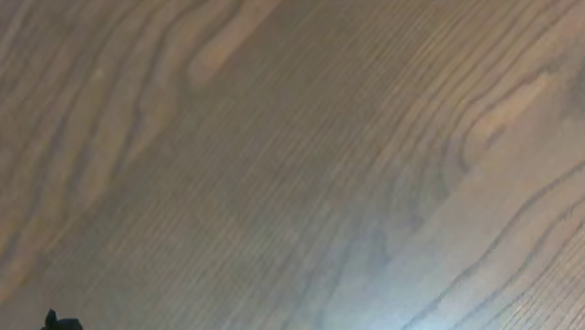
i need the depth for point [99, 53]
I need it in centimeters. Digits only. 35.0
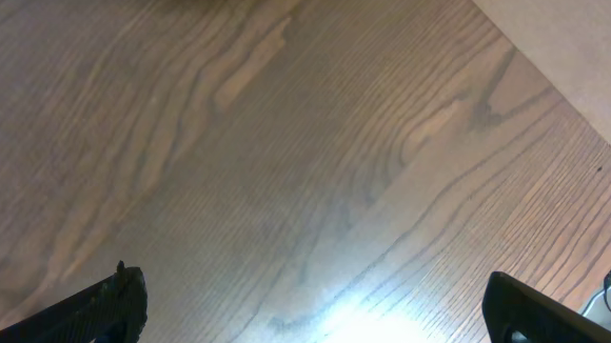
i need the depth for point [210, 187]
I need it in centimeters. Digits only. 34.6
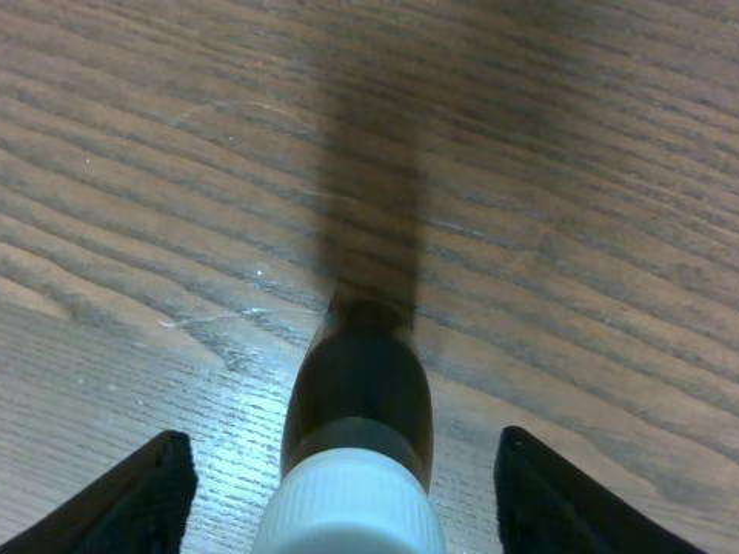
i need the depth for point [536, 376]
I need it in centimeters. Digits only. 17.9
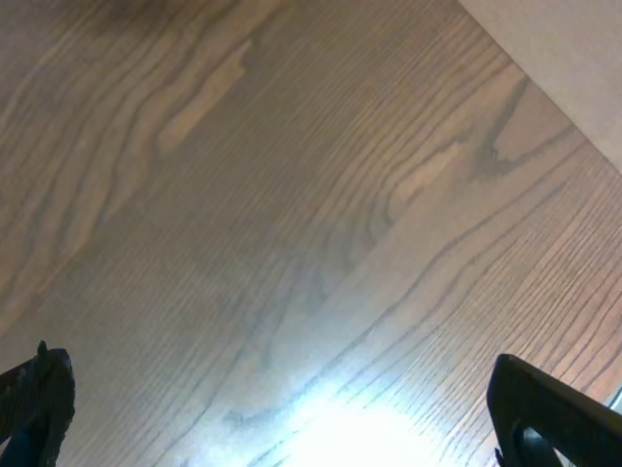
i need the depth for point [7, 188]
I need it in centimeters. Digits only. 31.1
